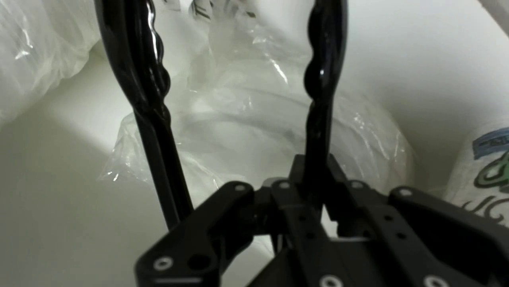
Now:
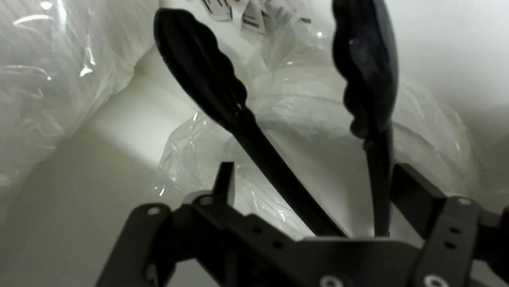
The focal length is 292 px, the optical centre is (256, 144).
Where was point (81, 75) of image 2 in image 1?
[17, 56]
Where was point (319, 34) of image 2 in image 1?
[263, 28]
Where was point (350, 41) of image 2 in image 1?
moved
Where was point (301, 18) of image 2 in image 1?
[246, 12]
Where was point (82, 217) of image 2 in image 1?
[31, 202]
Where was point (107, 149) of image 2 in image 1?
[59, 133]
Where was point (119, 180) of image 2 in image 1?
[71, 165]
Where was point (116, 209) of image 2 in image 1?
[67, 195]
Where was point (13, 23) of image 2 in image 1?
out of view
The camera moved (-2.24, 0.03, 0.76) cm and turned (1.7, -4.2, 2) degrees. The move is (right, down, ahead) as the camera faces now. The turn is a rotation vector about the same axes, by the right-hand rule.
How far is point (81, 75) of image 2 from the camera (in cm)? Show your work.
Match in image 1: (17, 56)
Lens distortion: small
With the camera's turn undone = (17, 56) rotated by (-1.7, 4.2, -2) degrees = (50, 77)
Parallax in x = 50 − 81 = -31 px
Pixels from centre = 50 − 256 = -206 px
Depth = (focal length × move right − pixels from centre × move ahead) ÷ parallax = (292 × (-2.24) − (-206) × 0.76) ÷ (-31) = (-654.08 − (-156.56)) ÷ (-31) = -497.52 ÷ (-31) = 16.0 cm
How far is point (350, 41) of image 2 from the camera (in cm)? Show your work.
Match in image 1: it moved, so can't triangulate
Depth by eye ≈ 9.8 cm
